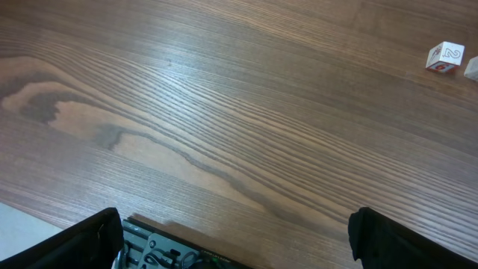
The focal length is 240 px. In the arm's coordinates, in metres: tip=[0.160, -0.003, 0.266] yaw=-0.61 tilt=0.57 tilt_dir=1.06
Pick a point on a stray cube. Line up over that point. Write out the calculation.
Stray cube: pixel (445, 55)
Going straight down, the gripper lands at: (249, 177)
Error right in the image ≈ 0.280 m
Error up in the image ≈ 0.177 m
Image right, in the arm's axes = (cos(yaw), sin(yaw)) = (cos(-0.61), sin(-0.61)) = (0.820, -0.573)
Image up, in the arm's axes = (-sin(yaw), cos(yaw)) = (0.573, 0.820)
Move = error right × image right + error up × image up = 0.280 × (0.820, -0.573) + 0.177 × (0.573, 0.820) = (0.331, -0.015) m
Goal = tip + move = (0.160, -0.003) + (0.331, -0.015) = (0.491, -0.018) m
Length of the move = √(0.331² + (-0.015)²) = 0.331 m
Lined up before the move (within 0.02 m)? 0.331 ≥ 0.02, so no
